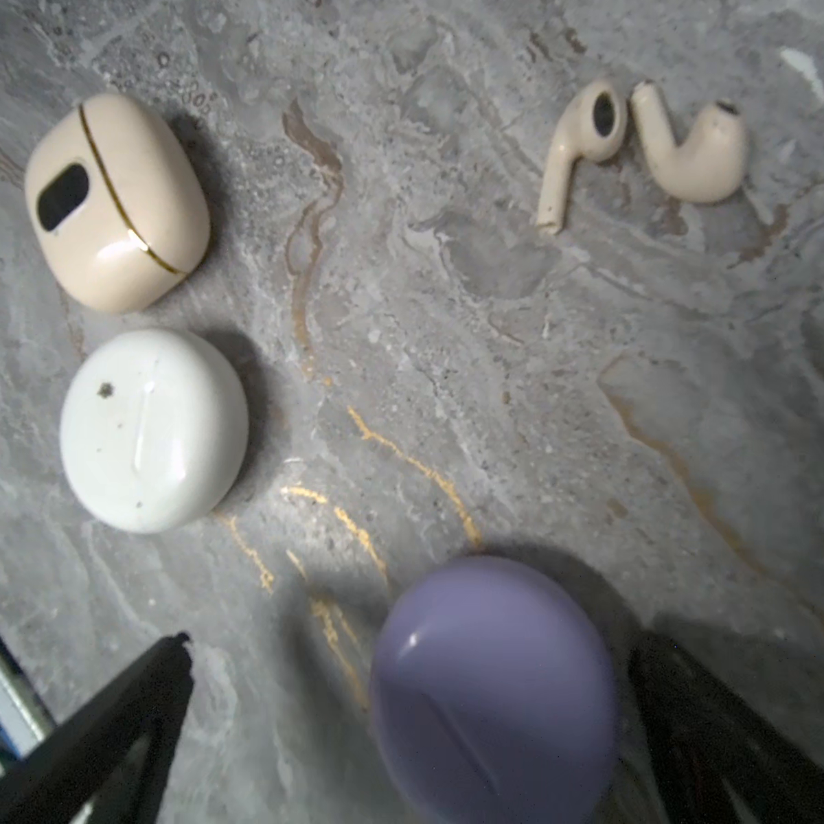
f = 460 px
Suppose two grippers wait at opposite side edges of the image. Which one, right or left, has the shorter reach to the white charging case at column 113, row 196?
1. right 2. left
2
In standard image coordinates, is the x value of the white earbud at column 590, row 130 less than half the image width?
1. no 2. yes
1
